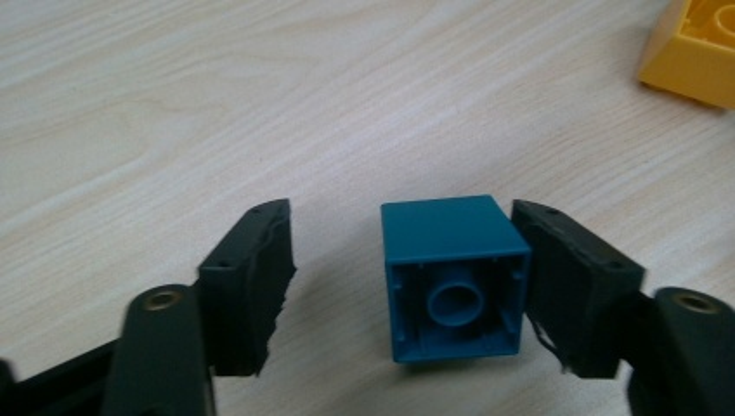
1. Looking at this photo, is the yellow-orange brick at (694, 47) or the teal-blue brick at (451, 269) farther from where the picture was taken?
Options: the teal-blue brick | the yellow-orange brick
the yellow-orange brick
